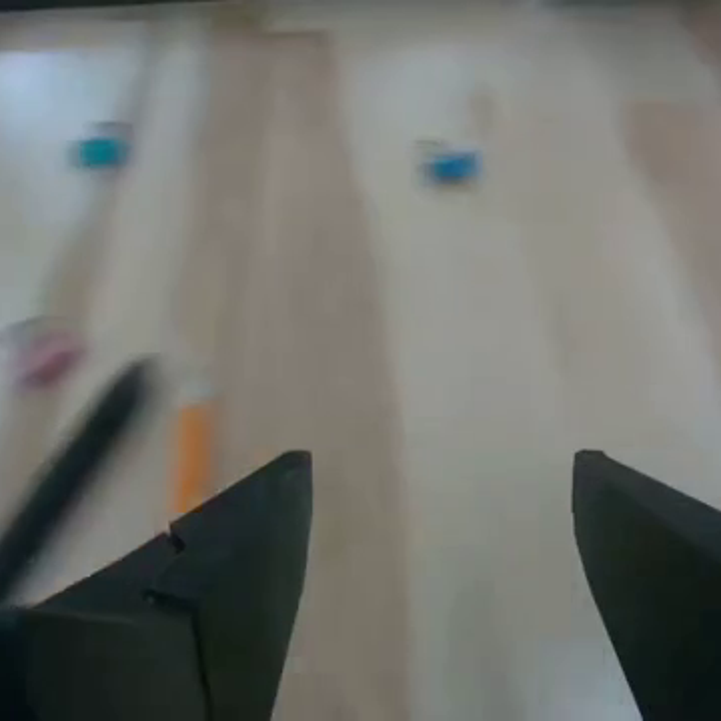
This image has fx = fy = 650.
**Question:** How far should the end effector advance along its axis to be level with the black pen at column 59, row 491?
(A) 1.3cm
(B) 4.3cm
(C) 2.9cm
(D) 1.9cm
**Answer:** B

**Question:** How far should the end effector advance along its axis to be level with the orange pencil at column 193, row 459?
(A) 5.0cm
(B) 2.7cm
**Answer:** A

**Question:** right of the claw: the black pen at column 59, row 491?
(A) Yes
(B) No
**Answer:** B

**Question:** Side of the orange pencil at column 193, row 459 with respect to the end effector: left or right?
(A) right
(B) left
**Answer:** B

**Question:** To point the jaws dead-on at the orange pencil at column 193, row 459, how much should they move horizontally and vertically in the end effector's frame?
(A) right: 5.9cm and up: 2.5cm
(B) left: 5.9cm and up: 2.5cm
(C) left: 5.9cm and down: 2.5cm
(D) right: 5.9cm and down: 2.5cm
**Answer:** C

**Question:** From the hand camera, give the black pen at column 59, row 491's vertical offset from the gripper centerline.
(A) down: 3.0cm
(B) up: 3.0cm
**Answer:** A

